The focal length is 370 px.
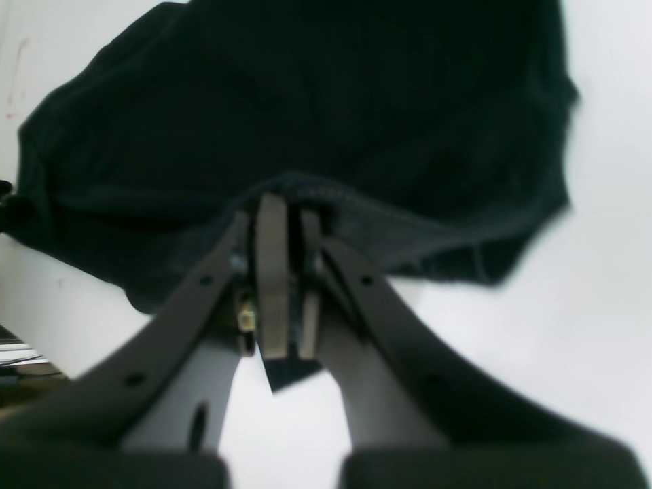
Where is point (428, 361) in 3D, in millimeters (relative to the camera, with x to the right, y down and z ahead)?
(17, 19, 63)

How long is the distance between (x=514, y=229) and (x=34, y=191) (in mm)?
547

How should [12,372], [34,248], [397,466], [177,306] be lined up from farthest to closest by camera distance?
[12,372], [34,248], [177,306], [397,466]

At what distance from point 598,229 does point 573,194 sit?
22 millimetres

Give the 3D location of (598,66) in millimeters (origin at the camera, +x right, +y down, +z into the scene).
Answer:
(149, -98, 219)

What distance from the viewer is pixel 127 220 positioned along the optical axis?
36.9 cm

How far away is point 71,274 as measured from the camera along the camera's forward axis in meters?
0.416

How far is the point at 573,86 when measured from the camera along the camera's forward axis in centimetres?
22.3

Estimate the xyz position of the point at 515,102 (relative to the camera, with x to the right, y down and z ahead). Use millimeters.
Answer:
(111, -84, 232)

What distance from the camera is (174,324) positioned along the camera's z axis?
0.217 ft

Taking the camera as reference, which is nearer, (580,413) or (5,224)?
(580,413)

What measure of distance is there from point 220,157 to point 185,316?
0.290m

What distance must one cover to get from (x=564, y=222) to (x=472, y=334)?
0.078 metres

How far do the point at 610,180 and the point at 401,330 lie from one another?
198mm

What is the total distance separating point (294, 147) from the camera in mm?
305

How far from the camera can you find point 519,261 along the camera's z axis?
21.9cm

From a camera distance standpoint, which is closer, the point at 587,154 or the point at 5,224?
the point at 587,154

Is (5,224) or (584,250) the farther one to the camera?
(5,224)

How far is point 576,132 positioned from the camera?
0.715 feet

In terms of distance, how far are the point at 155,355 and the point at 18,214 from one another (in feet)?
1.852

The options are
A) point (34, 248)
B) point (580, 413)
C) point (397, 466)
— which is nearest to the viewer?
point (397, 466)

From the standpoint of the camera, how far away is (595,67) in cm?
22.0

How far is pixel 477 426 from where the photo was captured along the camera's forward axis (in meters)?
0.052
